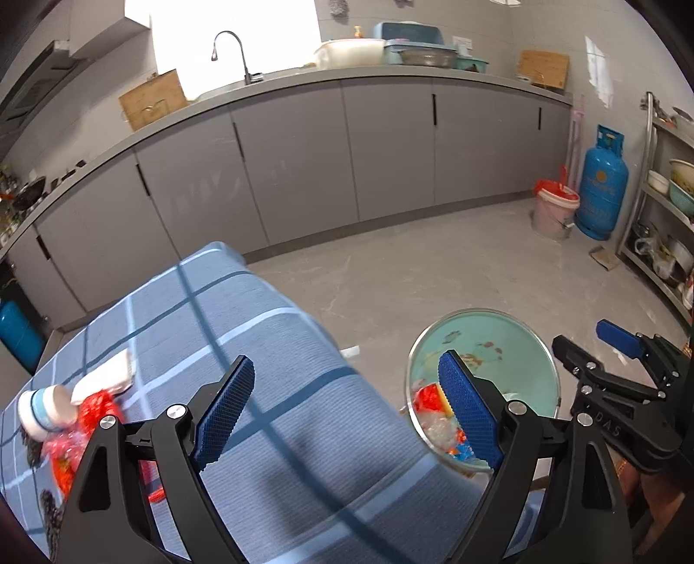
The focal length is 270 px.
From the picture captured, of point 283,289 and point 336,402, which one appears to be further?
point 283,289

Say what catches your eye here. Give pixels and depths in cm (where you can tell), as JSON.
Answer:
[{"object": "metal shelf rack", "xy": [669, 204]}, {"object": "bowl", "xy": [499, 343], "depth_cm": 36.7}, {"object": "tipped white cup", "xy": [46, 412]}, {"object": "blue checked tablecloth", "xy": [260, 326], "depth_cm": 26.9}]

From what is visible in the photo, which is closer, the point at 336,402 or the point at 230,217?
the point at 336,402

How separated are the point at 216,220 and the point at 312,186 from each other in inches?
17.40

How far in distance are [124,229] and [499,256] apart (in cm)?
171.1

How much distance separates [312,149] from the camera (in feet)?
3.19

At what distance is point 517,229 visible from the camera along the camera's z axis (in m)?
1.21

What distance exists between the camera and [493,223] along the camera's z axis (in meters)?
1.26

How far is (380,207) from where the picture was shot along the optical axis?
122.4 cm

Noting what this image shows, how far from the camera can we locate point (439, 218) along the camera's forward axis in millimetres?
1347

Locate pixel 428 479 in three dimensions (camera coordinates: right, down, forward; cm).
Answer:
(5.6, 12.9, 13.7)

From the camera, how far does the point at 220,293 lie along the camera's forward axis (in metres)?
0.32

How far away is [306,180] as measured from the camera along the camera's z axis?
3.447 ft

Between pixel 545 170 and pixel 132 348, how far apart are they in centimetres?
211.7

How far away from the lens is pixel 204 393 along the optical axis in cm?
7.8

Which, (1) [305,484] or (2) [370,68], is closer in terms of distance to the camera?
(1) [305,484]

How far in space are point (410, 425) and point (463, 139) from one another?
52.25 inches

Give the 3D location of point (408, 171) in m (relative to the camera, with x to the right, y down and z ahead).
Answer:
(0.297, -0.524, 1.136)
